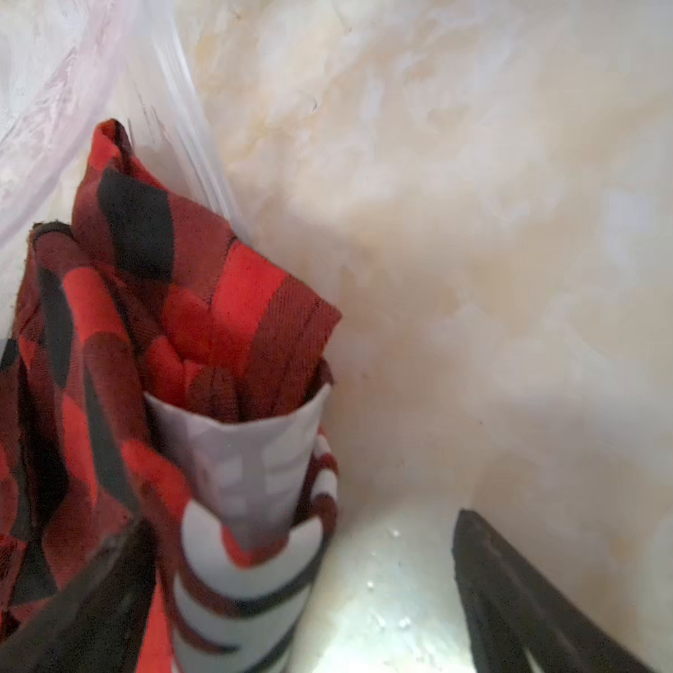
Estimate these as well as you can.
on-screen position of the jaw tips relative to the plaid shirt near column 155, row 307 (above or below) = Below.
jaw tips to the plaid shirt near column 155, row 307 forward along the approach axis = 5.5 cm.
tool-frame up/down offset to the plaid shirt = Up: 3.8 cm.
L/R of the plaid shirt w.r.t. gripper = Left.
